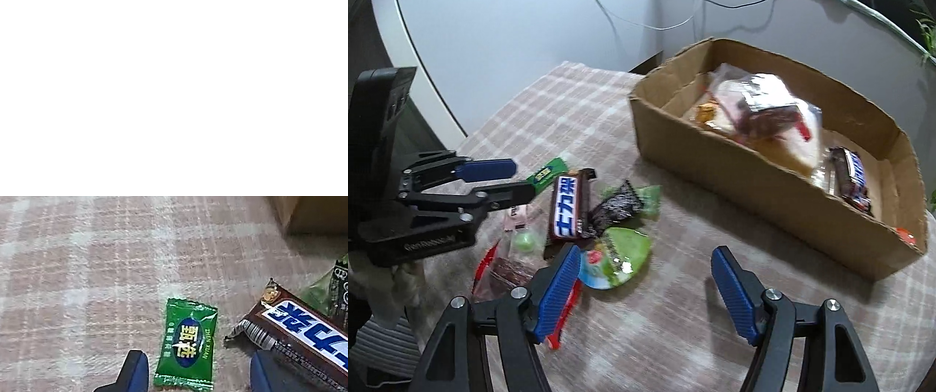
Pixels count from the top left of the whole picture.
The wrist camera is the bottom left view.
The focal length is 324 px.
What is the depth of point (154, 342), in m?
0.147
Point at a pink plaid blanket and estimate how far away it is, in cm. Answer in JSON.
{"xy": [22, 241], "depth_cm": 17.4}
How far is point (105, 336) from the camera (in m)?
0.146
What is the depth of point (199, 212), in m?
0.197
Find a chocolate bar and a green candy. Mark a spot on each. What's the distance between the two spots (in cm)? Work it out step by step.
Chocolate bar: pixel (316, 344), depth ~ 13.0 cm
Green candy: pixel (188, 347), depth ~ 14.2 cm
Difference in the image plane ~ 5.5 cm
Depth difference = 14.2 - 13.0 = 1.2 cm
Distance = sqrt(difference in the image plane**2 + depth difference**2) = sqrt(5.5**2 + 1.2**2) = 5.6 cm
